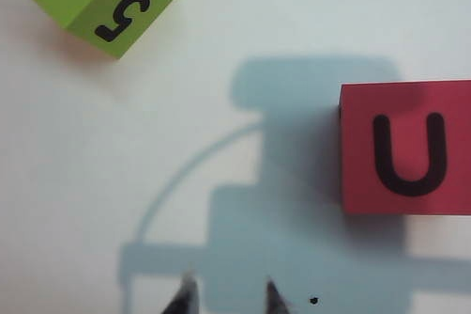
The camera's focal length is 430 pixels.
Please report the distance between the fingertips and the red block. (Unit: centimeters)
10 cm.

